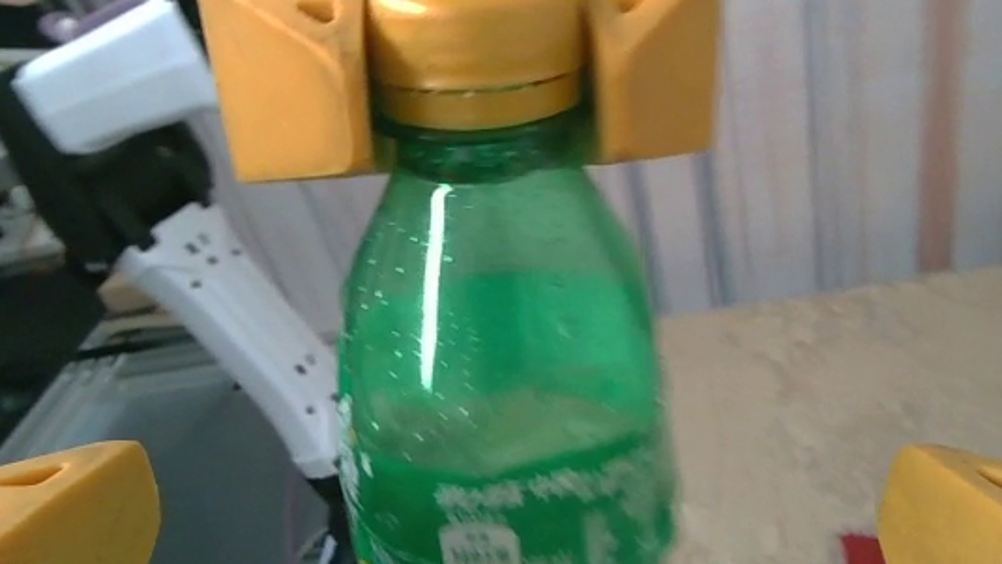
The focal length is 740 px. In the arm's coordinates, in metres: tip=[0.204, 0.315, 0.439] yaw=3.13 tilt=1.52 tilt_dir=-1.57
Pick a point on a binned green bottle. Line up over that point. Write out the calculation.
Binned green bottle: at (508, 463)
Where the gripper would land: (535, 538)
Gap right in the image ≈ -0.001 m
Gap up in the image ≈ 0.005 m
Image right, in the arm's axes = (cos(yaw), sin(yaw)) = (cos(3.13), sin(3.13)) = (-1.000, 0.012)
Image up, in the arm's axes = (-sin(yaw), cos(yaw)) = (-0.012, -1.000)
Move = gap right * image right + gap up * image up = -0.001 * (-1.000, 0.012) + 0.005 * (-0.012, -1.000) = (0.001, -0.005) m
Target = tip + move = (0.204, 0.315) + (0.001, -0.005) = (0.205, 0.310) m
Distance to move = sqrt(0.001^2 + (-0.005)^2) = 0.005 m
Lined up before moving (within 0.02 m)? 0.005 < 0.02, so yes
